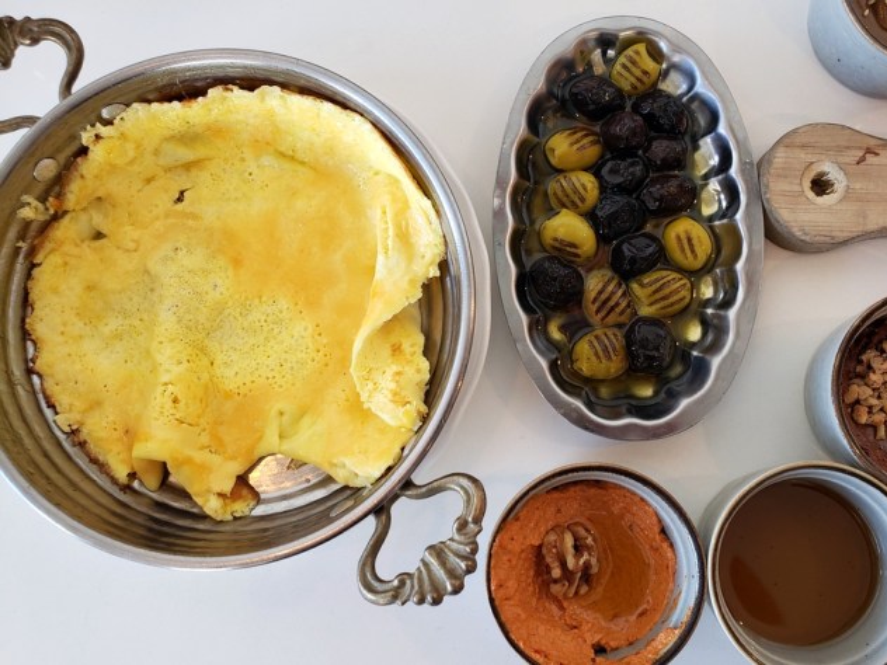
Prompt: Can I get the width of the scalloped oval metal dish (centimetres)? Round it. Leave out the unit.
Response: 11

Prompt: 4 cm of clearance, enough for the green olive @ 573,149?
Response: yes

Prompt: What's the z-distance of the green olive @ 573,149 from the camera (centimetres)? Round it. Leave out the unit.
Response: 49

Prompt: Not the length, the width: how wide is the black olive @ 595,97 (centimetres)? Round it. Leave out the unit.
Response: 2

Prompt: I want to know how far the green olive @ 573,149 is from the scalloped oval metal dish @ 712,206. (in centimetres) Round it. Leave out the unit.
Response: 7

Prompt: Give the true size of the scalloped oval metal dish along its longest axis. (in centimetres) Round it. Leave out the unit.
Response: 18

